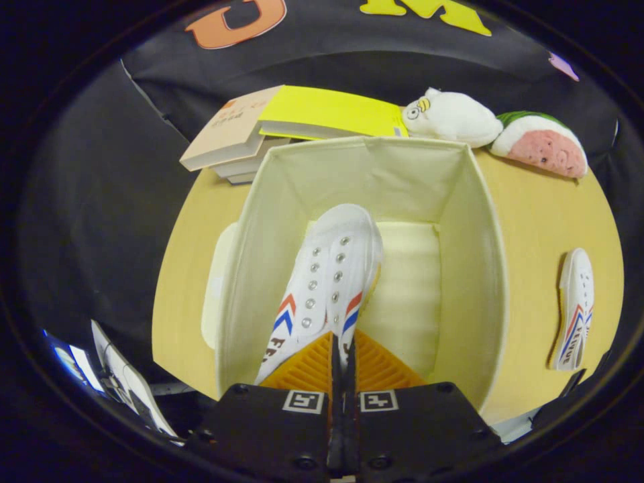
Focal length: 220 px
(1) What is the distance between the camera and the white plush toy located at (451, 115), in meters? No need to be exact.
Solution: I'd estimate 0.25 m.
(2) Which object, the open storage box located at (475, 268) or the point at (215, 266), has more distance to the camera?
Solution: The point at (215, 266) lies farther out.
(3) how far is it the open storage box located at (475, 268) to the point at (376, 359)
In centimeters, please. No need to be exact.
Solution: It's about 12 cm.
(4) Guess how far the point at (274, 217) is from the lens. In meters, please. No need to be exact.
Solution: Depth: 0.22 m.
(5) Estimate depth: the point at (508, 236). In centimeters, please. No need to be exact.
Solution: It's about 23 cm away.
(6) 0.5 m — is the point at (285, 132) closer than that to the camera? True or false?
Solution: true
